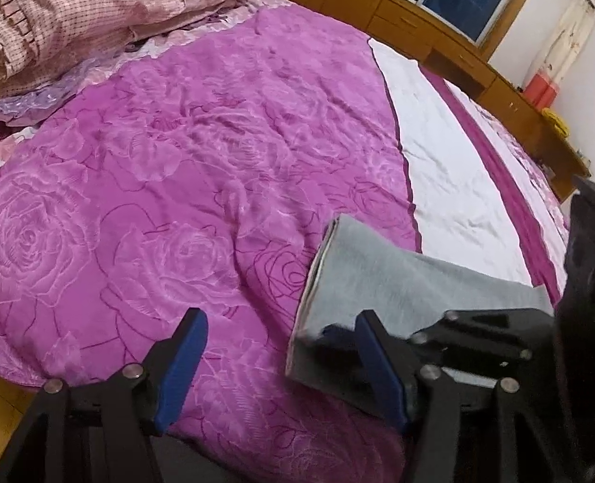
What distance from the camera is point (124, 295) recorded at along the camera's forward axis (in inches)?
5.37

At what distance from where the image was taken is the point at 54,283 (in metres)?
0.12

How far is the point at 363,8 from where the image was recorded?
158.9 centimetres

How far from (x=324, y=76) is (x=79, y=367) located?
55.2 centimetres

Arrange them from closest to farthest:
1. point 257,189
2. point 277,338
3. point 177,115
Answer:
1. point 277,338
2. point 257,189
3. point 177,115

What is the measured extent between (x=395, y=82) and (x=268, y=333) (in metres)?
0.73

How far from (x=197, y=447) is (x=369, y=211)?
24.7 centimetres

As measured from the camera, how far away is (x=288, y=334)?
6.46 inches

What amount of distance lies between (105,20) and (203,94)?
16.9 centimetres

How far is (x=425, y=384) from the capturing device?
70 mm

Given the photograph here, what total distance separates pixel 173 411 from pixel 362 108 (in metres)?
0.50

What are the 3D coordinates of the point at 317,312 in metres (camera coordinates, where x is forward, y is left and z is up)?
(0.177, -0.013, -0.044)

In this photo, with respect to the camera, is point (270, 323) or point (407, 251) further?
point (407, 251)

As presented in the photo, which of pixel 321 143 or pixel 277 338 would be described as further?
pixel 321 143

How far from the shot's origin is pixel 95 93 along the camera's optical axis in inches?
8.52

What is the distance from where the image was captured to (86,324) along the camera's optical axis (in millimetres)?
116

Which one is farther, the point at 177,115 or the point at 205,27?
the point at 205,27

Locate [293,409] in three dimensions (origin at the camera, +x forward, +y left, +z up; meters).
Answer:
(0.136, 0.001, -0.090)

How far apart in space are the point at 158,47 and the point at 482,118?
1.30 metres

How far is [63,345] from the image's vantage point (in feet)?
0.34

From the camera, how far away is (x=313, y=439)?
0.13m

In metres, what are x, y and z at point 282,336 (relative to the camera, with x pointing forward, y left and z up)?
(0.165, 0.008, -0.056)

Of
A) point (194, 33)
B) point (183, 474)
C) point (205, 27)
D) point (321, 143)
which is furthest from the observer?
point (205, 27)
